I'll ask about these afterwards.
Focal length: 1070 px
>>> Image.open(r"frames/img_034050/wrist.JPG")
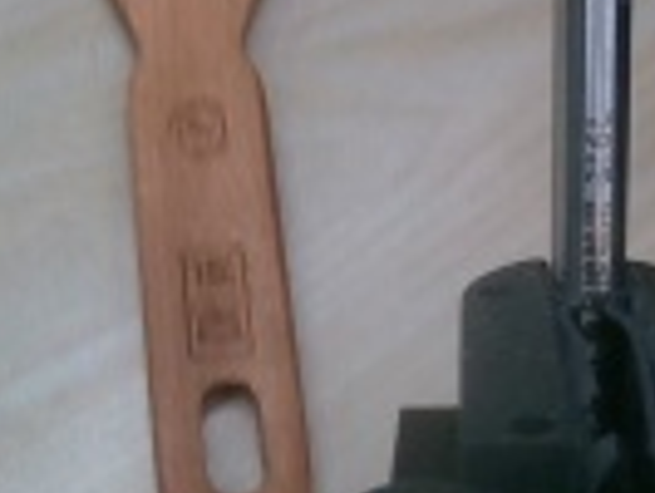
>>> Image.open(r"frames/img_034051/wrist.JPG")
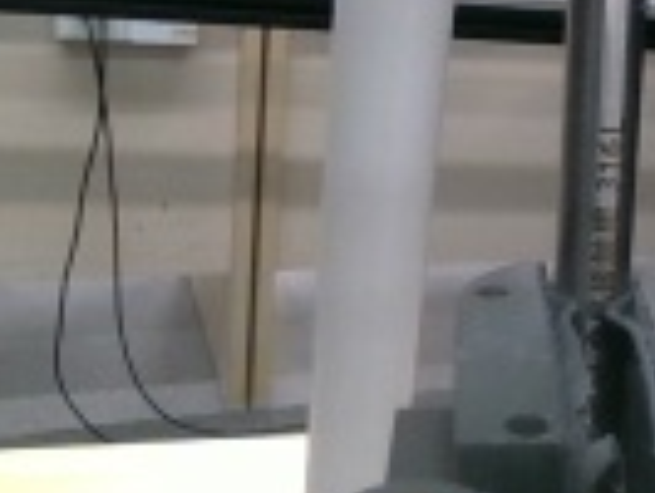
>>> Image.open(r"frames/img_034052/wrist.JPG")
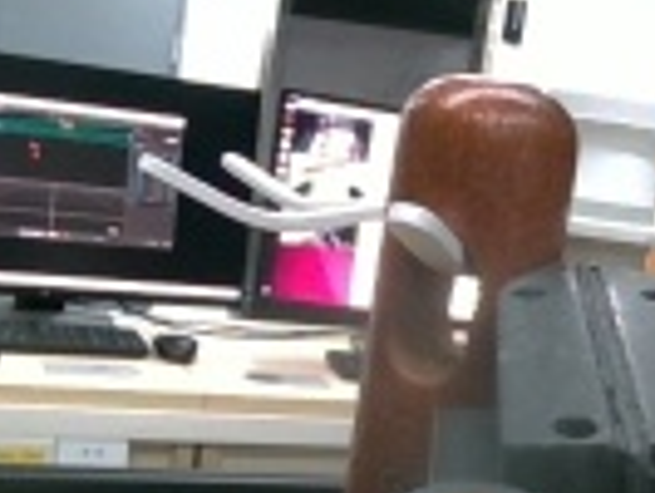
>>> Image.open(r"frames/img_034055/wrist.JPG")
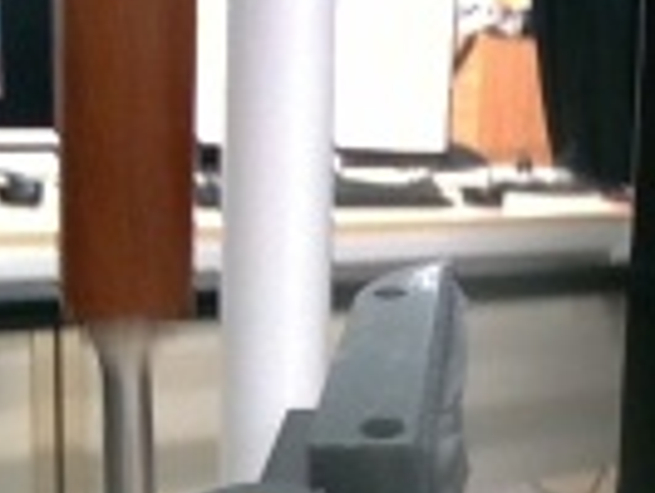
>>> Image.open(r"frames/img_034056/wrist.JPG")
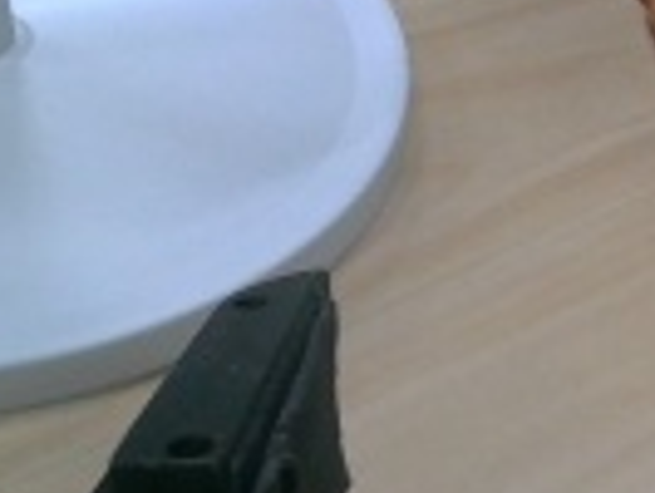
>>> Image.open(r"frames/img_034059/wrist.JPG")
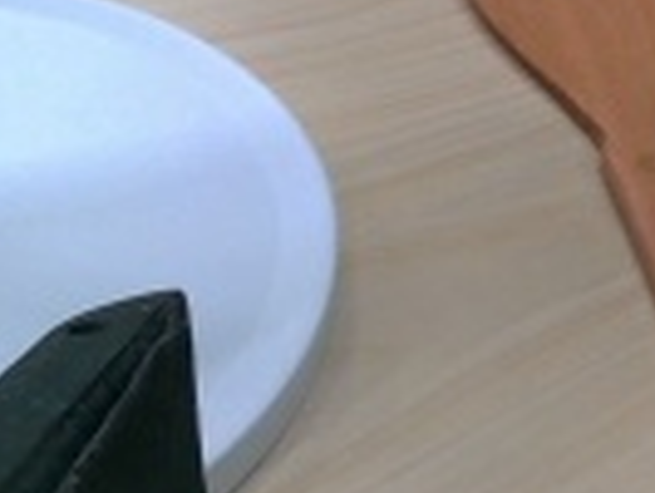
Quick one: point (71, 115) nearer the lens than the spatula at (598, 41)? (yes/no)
yes
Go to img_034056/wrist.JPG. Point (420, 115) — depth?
Along the camera's viewing axis, point (420, 115) is 27.5 cm out.
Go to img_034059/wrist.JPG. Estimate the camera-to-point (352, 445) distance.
From where the picture was taken, point (352, 445) is about 22.1 cm away.
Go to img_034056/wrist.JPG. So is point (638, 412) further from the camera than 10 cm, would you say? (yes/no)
yes
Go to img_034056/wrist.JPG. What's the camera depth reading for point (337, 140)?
Point (337, 140) appears at a camera distance of 25.1 cm.
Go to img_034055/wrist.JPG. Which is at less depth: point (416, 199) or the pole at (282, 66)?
Depth-wise, of point (416, 199) and the pole at (282, 66), the nearer is the pole at (282, 66).
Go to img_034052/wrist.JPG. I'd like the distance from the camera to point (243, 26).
In camera coordinates, point (243, 26) has a depth of 401.5 cm.
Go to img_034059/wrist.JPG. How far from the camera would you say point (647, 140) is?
Along the camera's viewing axis, point (647, 140) is 29.8 cm out.
